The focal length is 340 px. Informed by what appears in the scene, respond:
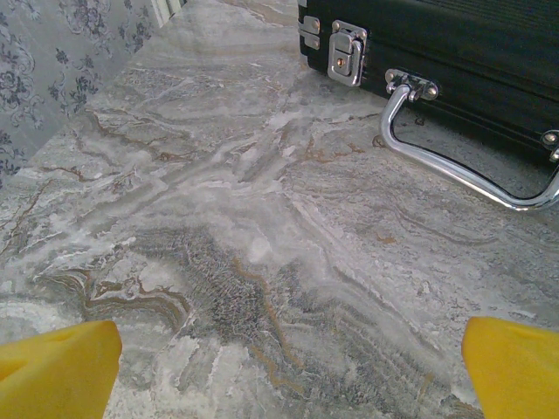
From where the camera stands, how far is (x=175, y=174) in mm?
220

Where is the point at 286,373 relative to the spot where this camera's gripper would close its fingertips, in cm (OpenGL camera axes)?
(0.0, -3.3, -4.9)

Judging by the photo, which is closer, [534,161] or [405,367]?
[405,367]

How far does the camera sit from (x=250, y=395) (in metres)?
0.14

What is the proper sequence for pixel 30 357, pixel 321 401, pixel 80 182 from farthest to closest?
pixel 80 182 → pixel 321 401 → pixel 30 357

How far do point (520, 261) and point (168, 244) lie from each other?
0.587ft

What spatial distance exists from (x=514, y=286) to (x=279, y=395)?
11.7cm

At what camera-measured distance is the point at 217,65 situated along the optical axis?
30.0cm

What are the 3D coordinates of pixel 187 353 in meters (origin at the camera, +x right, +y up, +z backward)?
(-0.042, -0.063, -0.150)

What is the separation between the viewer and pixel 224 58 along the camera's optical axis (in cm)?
30.6

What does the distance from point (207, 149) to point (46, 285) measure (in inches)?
4.74

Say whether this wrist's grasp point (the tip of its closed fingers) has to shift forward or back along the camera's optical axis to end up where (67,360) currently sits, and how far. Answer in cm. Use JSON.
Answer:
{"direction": "back", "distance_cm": 1.9}

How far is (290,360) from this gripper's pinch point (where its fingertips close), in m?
0.06

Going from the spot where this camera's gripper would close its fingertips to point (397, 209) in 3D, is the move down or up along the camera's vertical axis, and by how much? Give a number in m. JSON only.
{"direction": "up", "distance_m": 0.036}

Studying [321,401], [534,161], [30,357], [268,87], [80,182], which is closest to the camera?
[30,357]

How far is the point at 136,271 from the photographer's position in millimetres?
177

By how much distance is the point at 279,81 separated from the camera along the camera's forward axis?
0.902ft

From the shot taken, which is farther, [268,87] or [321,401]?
[268,87]

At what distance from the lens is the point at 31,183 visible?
0.734 ft

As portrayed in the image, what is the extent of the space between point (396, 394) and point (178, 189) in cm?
15.8

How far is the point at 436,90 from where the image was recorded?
202mm

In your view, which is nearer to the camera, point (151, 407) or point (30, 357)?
point (30, 357)

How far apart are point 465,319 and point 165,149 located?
0.667 ft

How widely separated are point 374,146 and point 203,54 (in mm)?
190

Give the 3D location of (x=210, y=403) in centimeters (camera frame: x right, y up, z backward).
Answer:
(-2.9, -7.8, -13.7)

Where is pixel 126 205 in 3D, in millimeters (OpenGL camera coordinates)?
(-95, 3, -206)

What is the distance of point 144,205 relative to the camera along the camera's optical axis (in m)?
0.20
